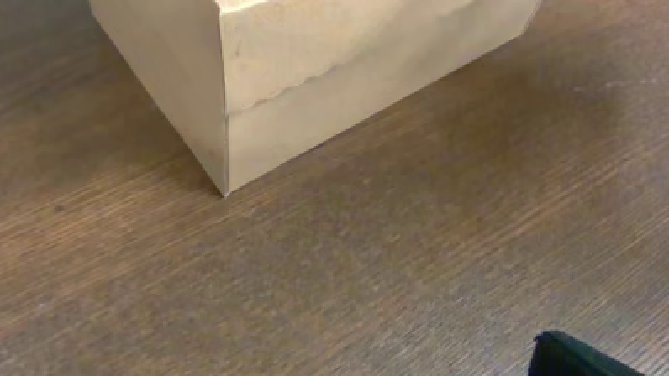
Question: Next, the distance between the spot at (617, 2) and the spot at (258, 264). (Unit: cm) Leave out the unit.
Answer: 27.4

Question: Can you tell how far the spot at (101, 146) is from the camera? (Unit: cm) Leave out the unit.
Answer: 23.2

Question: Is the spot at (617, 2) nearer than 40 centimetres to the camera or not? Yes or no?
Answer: Yes

